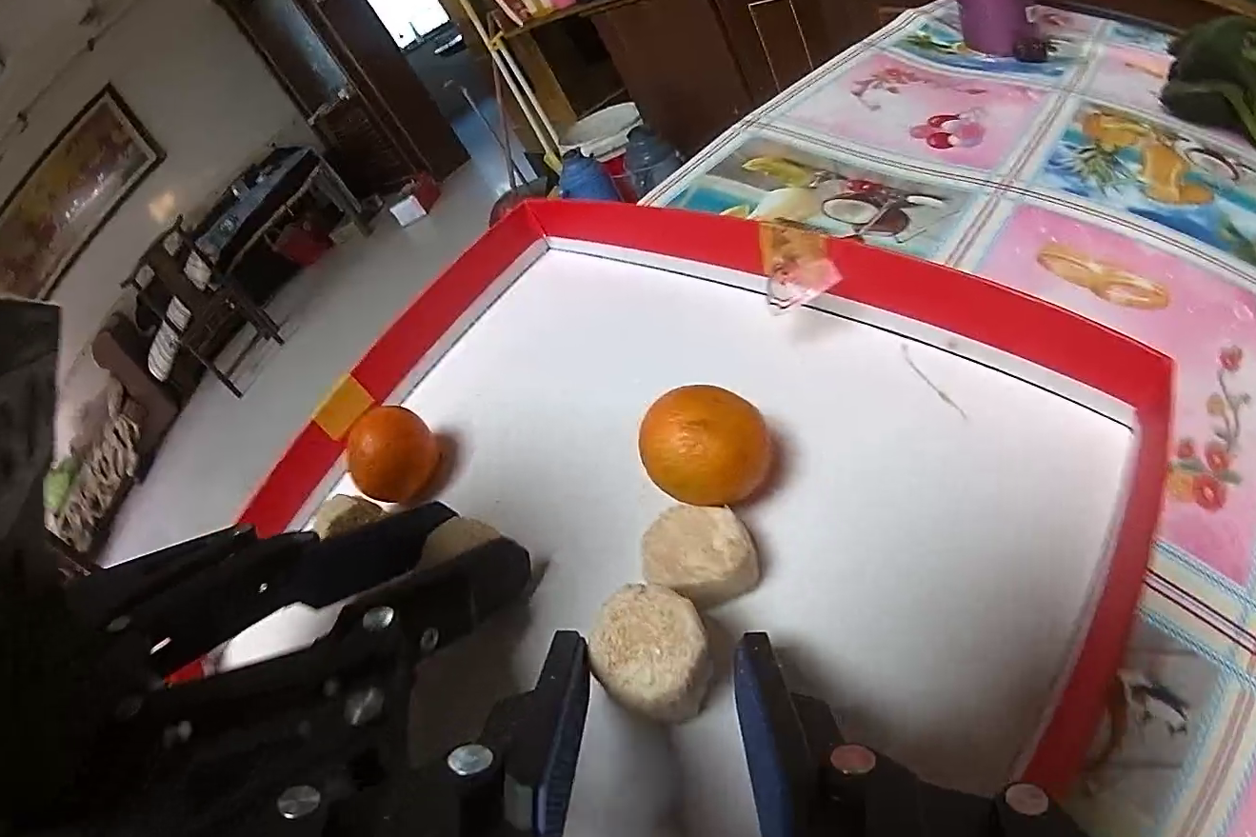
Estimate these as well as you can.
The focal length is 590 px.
In a left-to-right scan of the image, is the smaller-looking orange at (389, 448) met after or before the midpoint? Answer: before
If the image were flipped left-to-right, on which side of the smaller-looking orange at (389, 448) would the rounder beige chunk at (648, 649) be, left or right? Answer: left
A shout from the camera bounces off each object. Which of the smaller-looking orange at (389, 448) or the rounder beige chunk sends its echo back slower? Answer: the smaller-looking orange
Leaving out the nearer of the rounder beige chunk and the smaller-looking orange at (389, 448) to the camera, is the smaller-looking orange at (389, 448) the one left? Answer: yes
